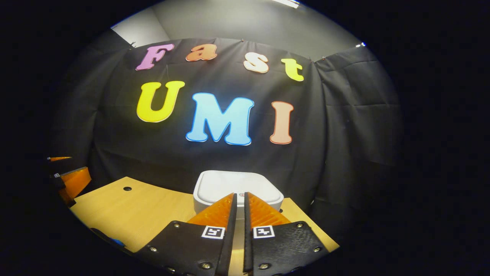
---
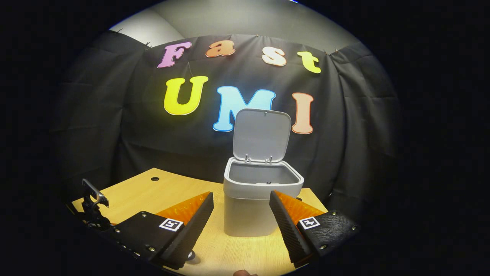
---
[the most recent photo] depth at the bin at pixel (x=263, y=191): 24.3 centimetres
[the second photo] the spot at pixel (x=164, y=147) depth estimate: 69.6 centimetres
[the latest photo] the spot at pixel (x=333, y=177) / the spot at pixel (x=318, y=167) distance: 21.2 centimetres
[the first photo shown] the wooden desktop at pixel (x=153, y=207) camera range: 36.8 centimetres
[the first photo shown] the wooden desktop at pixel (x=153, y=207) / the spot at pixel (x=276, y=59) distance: 128.1 centimetres
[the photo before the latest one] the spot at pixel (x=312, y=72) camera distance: 76.1 centimetres
